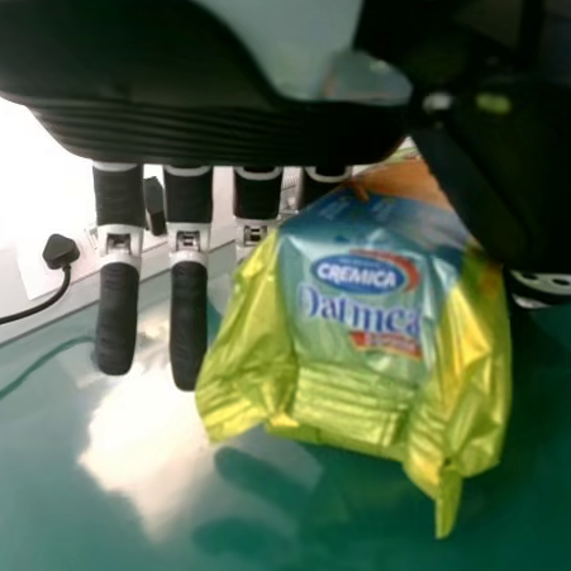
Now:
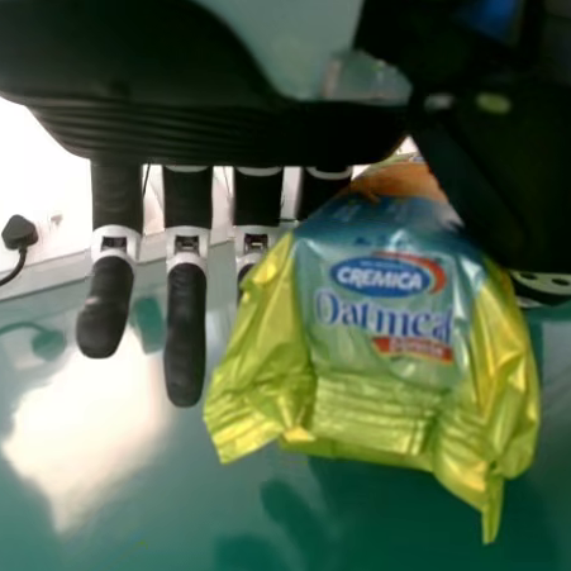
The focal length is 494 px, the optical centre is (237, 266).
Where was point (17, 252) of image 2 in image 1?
[61, 270]
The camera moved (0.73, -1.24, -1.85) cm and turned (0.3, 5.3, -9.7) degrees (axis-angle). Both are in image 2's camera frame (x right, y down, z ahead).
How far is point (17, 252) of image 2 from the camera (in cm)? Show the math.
Same point in image 1: (61, 270)
Lens distortion: too large to triangulate
Depth by eye ≈ 50.1 cm
